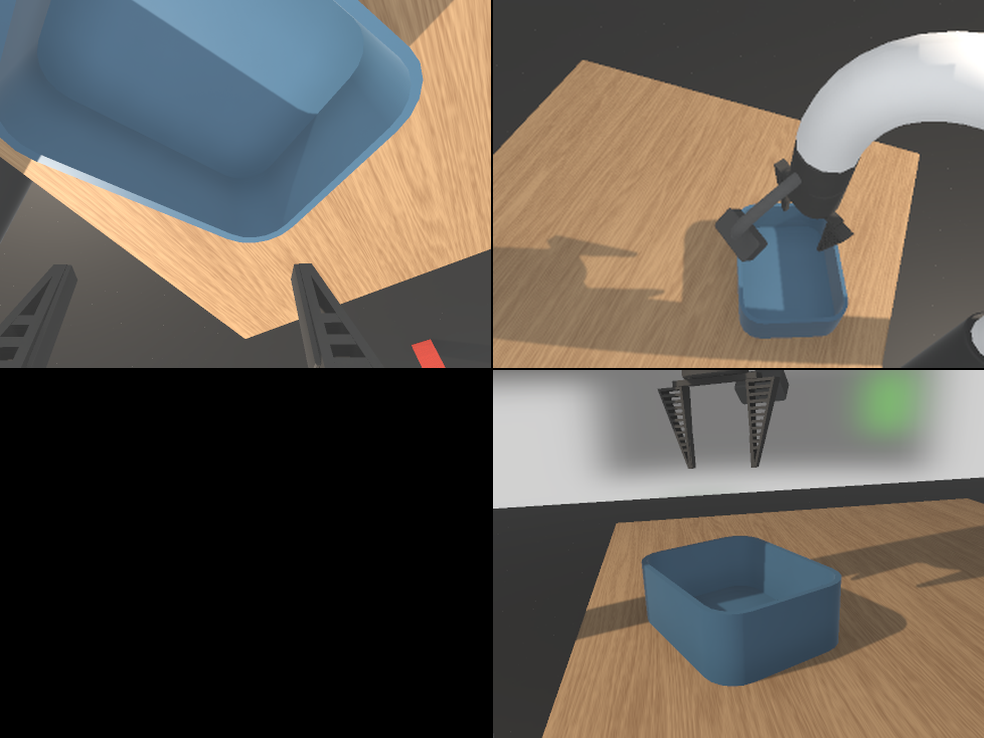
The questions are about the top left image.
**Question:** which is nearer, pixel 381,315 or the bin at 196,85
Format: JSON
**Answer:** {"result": "bin at 196,85"}

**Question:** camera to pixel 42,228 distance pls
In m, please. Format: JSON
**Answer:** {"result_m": 1.370}

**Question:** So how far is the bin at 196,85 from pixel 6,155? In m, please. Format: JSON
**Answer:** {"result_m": 0.168}

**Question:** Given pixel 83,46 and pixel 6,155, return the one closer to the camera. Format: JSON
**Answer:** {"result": "pixel 83,46"}

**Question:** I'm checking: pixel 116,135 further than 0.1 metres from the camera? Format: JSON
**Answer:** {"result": true}

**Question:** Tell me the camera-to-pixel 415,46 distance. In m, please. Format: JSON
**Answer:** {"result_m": 0.269}

